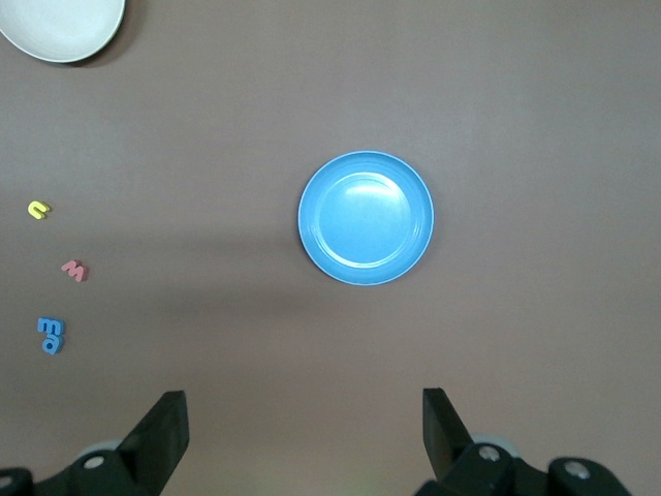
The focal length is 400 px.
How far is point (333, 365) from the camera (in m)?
0.645
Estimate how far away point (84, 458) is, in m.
0.104
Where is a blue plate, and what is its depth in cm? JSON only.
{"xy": [366, 209], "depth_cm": 59.8}
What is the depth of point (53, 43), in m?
0.569
